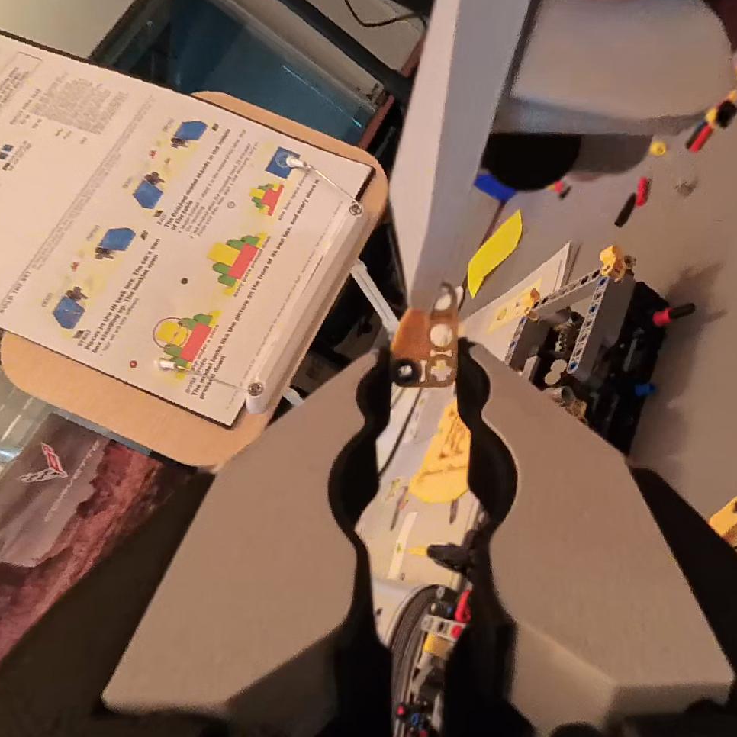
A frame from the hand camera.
If you measured from the camera, how much farther would point [391, 704] be than point [699, 28] (inches)? Tell me briefly. Roughly 6.9 inches.
please estimate depth for point [507, 693]
Measure in inches. Answer in a sentence. The camera is 2.9 inches from point [507, 693].
State how much farther from the camera point [445, 112] is than point [580, 479]. Measure in inches. Answer in a sentence. It's 1.0 inches deeper.
